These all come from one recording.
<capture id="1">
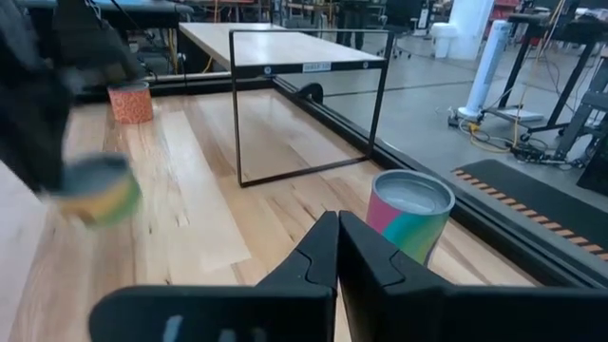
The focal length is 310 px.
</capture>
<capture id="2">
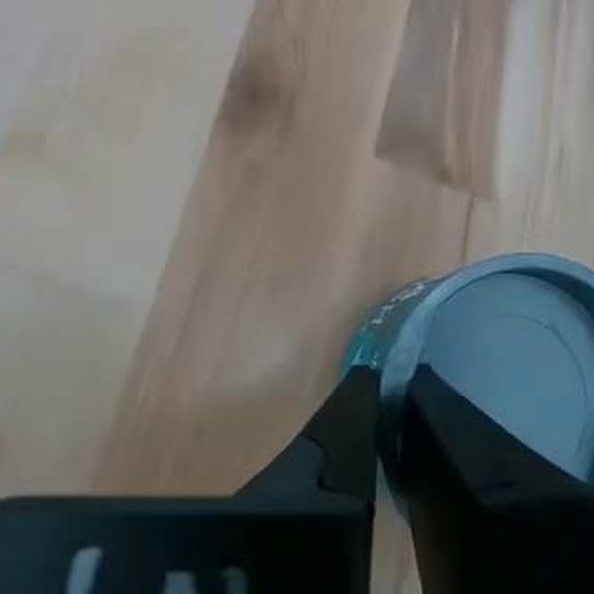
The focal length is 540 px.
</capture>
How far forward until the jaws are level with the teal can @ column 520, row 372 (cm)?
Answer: 1.1 cm.
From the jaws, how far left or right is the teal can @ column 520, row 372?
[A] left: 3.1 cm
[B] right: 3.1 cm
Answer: B
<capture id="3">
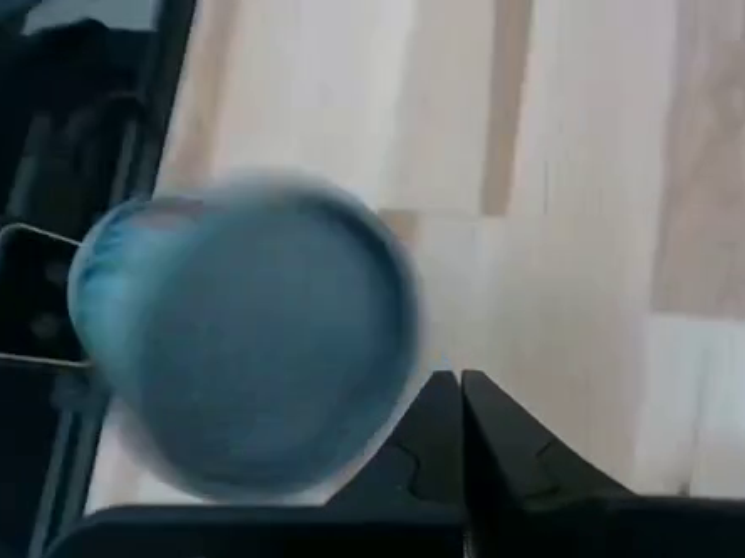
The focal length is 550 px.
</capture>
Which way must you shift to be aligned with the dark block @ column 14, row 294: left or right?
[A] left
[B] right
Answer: A
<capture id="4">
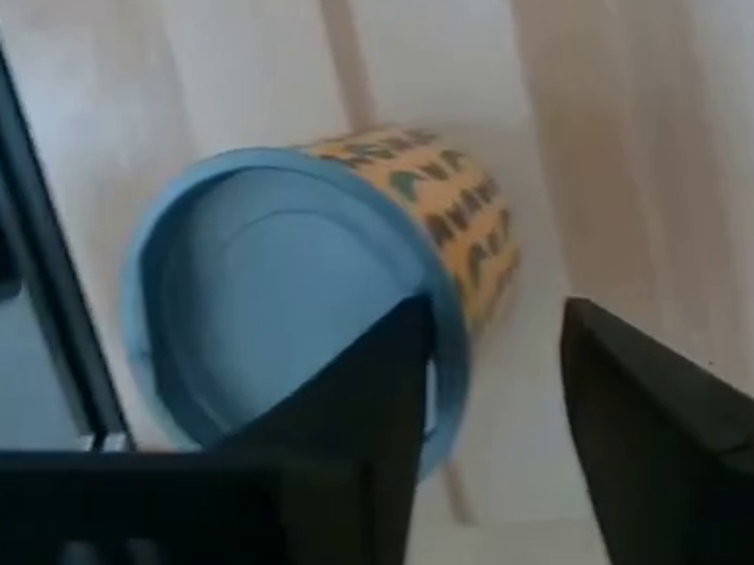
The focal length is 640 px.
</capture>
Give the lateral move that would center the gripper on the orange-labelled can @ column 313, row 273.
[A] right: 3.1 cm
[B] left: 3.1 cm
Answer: B
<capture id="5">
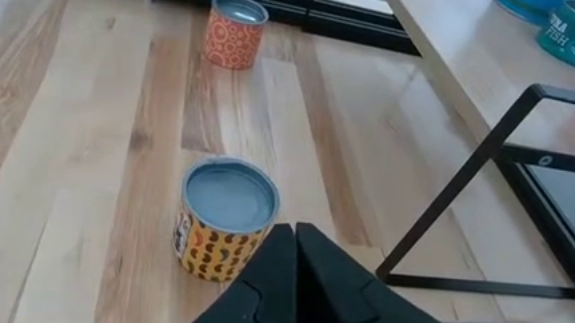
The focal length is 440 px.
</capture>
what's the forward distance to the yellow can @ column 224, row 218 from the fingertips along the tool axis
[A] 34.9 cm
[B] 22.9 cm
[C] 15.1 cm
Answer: C
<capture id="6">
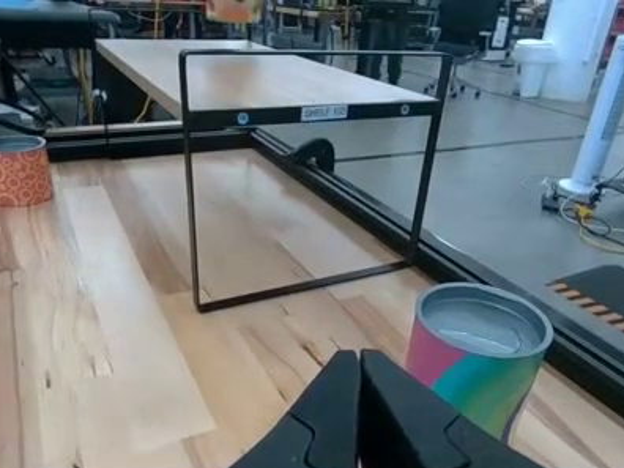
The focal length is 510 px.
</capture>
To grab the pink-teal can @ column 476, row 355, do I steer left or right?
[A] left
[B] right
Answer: B
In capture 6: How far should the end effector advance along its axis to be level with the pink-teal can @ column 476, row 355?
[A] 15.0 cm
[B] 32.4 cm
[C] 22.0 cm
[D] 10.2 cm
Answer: D
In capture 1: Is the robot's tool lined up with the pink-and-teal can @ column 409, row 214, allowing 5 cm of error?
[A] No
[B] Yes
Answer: A
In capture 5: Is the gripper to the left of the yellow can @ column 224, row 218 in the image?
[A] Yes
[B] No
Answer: B
